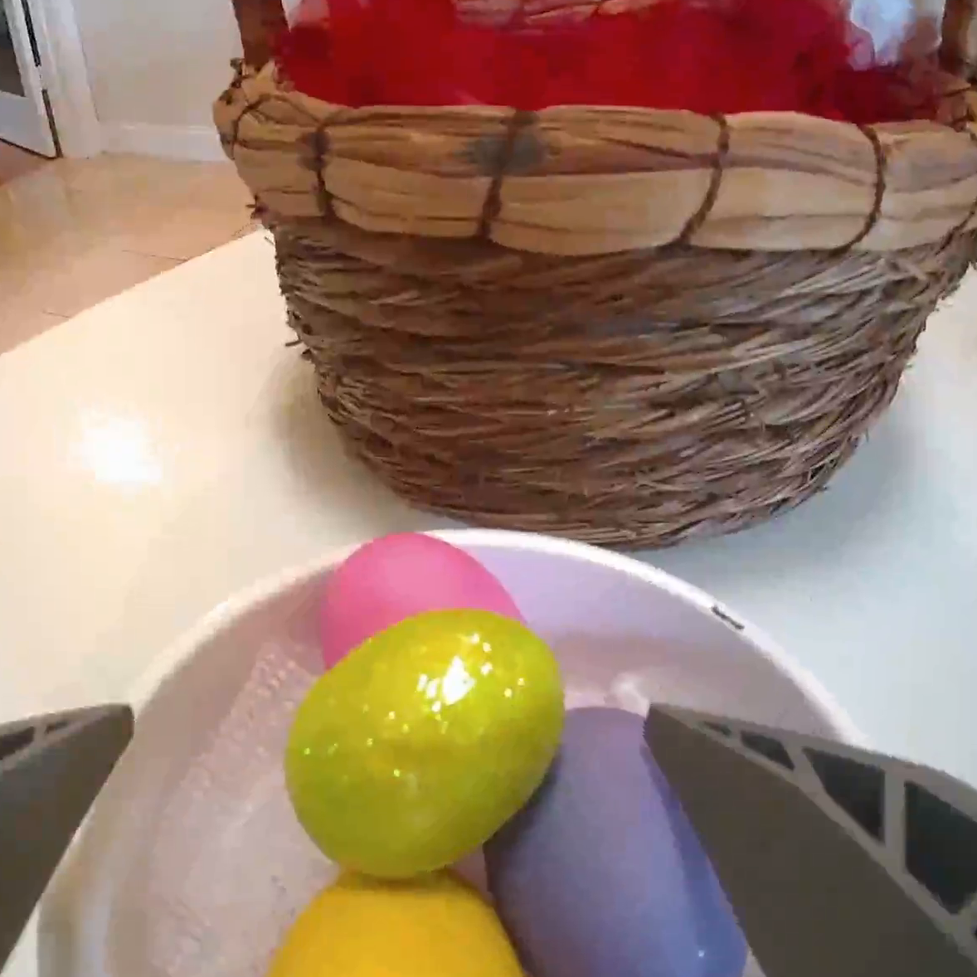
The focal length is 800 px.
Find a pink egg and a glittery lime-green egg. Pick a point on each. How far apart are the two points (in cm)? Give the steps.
Pink egg: pixel (401, 585), depth ≈ 14.9 cm
Glittery lime-green egg: pixel (424, 740), depth ≈ 10.8 cm
Gap in the image plane ≈ 1.6 cm
Depth gap = 14.9 - 10.8 = 4.1 cm
Straight-line distance = sqrt(gap in the image plane^2 + depth gap^2) = sqrt(1.6^2 + 4.1^2) = 4.4 cm
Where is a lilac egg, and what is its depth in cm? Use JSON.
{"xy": [614, 889], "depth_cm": 11.2}
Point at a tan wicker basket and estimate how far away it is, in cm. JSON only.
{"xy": [614, 361], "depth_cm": 18.9}
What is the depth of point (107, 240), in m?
2.47
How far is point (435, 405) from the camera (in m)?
0.22
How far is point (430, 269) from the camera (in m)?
0.18
